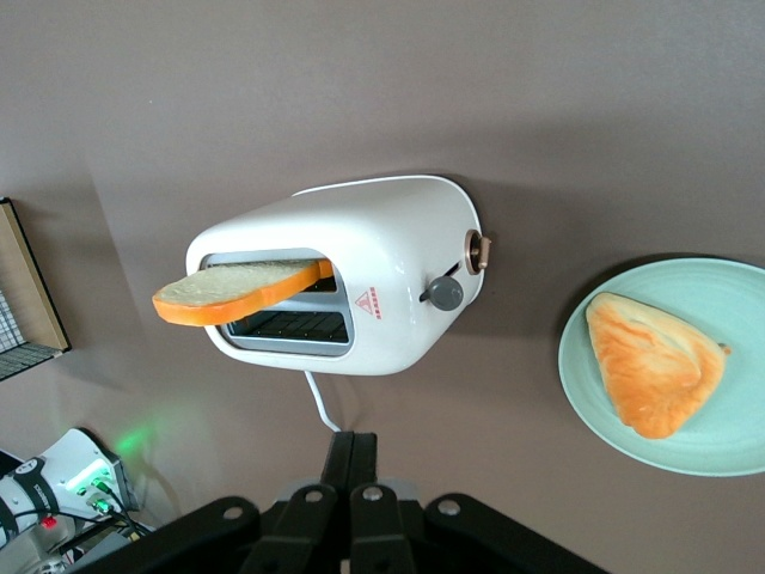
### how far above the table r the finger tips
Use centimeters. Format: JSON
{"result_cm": 30.9}

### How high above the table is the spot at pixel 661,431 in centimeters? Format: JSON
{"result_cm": 2.5}

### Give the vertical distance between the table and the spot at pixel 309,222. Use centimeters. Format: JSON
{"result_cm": 15.6}

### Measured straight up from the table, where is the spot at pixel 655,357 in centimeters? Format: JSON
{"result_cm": 4.4}

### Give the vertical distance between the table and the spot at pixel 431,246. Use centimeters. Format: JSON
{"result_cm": 11.6}

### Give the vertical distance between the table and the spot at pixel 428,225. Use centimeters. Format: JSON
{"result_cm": 10.5}

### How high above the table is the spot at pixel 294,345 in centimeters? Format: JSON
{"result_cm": 15.5}

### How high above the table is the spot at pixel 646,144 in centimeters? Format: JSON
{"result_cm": 0.0}

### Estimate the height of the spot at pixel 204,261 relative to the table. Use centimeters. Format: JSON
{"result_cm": 15.9}

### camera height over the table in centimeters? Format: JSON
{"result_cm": 41.2}

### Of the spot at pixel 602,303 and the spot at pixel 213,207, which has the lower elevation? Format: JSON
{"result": "spot at pixel 213,207"}

